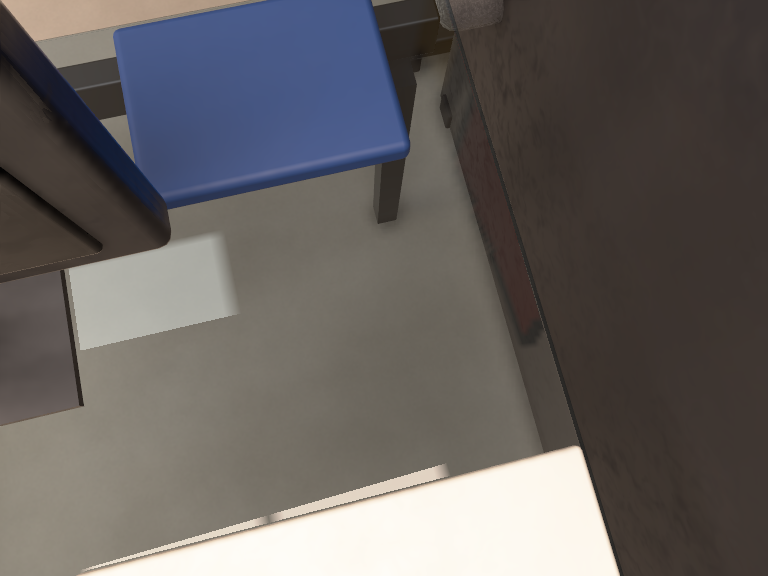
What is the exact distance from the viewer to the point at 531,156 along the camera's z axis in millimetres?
1063

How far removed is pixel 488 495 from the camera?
661 mm

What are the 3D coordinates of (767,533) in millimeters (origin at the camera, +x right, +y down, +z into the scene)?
(379, 242, 652)

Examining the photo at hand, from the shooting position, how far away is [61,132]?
31.7 cm

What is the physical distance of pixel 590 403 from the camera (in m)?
1.056

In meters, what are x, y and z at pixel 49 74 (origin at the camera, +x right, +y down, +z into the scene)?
(-0.156, -0.099, 0.307)

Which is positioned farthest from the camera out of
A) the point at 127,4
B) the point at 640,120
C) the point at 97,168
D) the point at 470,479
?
the point at 127,4

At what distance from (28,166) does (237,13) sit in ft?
1.619

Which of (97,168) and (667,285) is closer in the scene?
(97,168)

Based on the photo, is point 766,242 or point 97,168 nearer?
point 97,168

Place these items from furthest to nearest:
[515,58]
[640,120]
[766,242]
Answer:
[515,58] > [640,120] > [766,242]

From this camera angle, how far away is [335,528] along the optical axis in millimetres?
650

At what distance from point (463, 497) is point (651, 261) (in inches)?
13.52

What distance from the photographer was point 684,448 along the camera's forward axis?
0.781 metres

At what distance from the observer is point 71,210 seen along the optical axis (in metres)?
0.393

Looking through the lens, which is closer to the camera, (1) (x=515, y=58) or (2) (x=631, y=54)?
(2) (x=631, y=54)

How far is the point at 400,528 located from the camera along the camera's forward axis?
652mm

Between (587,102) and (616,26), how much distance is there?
0.121m

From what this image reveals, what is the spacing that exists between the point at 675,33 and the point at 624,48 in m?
0.098

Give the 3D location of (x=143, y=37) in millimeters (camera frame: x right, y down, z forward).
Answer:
(-272, -283, 746)

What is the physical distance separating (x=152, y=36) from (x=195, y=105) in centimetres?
10.0

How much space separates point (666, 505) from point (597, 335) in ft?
0.801

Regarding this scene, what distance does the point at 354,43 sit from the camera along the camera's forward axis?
752 millimetres
